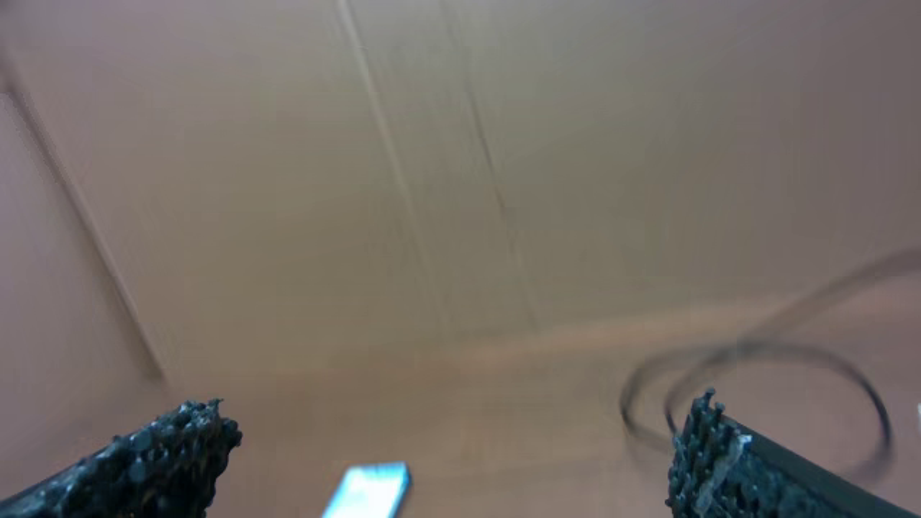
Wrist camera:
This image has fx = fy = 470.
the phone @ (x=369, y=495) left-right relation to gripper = Left
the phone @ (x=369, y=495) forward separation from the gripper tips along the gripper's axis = 24.3cm
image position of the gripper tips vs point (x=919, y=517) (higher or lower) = Higher
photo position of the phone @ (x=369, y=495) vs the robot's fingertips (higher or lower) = Lower
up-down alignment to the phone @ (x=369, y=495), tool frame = 32.9cm down
